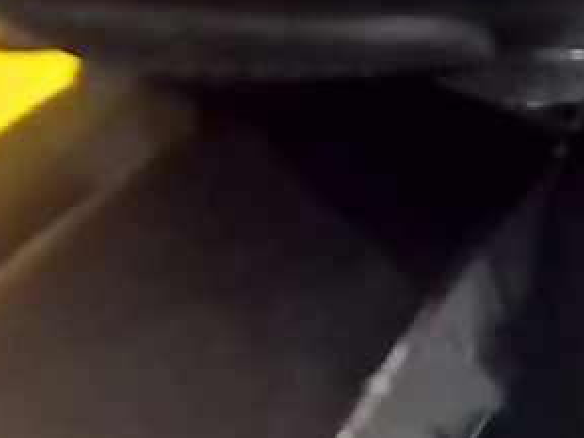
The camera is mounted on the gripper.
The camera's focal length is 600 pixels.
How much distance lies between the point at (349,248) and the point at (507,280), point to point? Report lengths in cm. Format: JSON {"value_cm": 2.0}
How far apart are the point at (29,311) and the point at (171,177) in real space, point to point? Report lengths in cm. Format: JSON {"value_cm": 2.1}
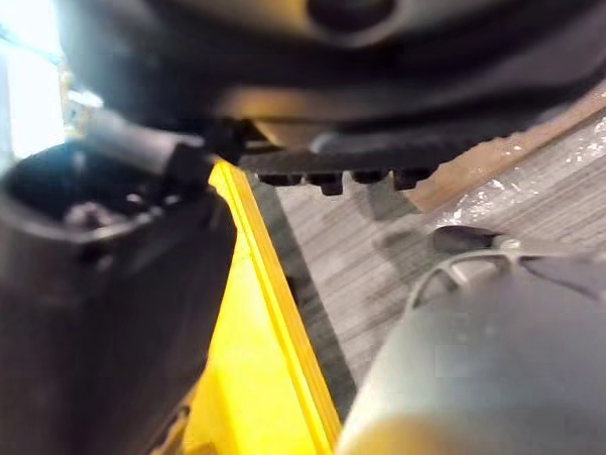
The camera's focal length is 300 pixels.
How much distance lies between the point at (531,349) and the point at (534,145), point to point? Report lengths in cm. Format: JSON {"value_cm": 52.5}
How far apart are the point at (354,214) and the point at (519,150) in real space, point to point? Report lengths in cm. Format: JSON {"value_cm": 30.6}
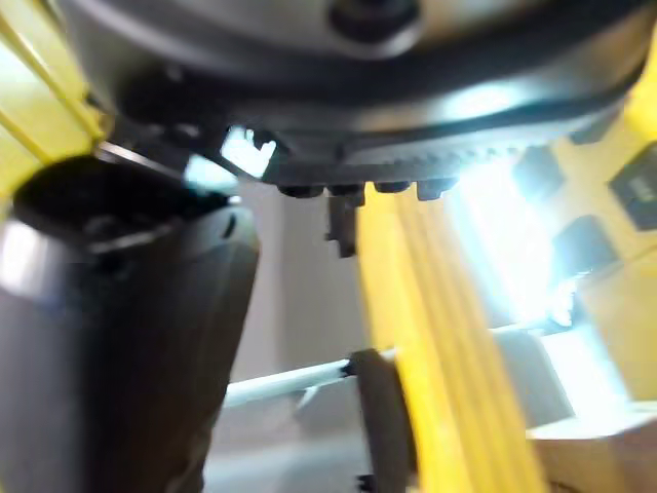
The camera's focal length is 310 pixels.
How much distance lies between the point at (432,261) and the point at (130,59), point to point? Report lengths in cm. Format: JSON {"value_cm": 20.0}
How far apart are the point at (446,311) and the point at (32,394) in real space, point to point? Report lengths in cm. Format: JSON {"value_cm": 19.6}
